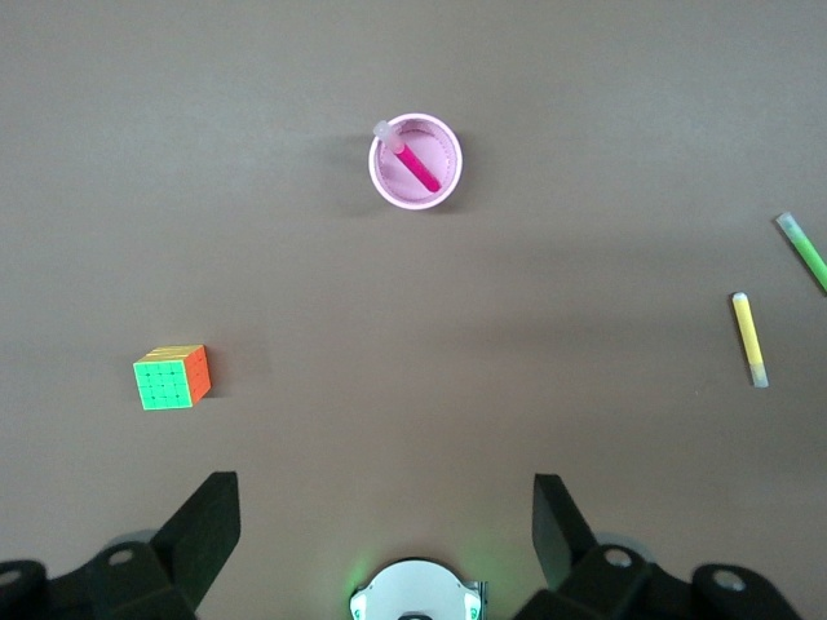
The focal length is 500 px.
Q1. Move the jaws to point at the pink marker: how far each way? Use a full sentence.
A1. Depth aside, aligning with the pink marker needs a move of 2.2 centimetres left and 20.7 centimetres up.

Q2. How much approach distance remains between the fingertips and the pink marker? Use a full sentence.
A2. Projected onto the approach axis, the distance from the fingertips to the pink marker comes to 31.7 centimetres.

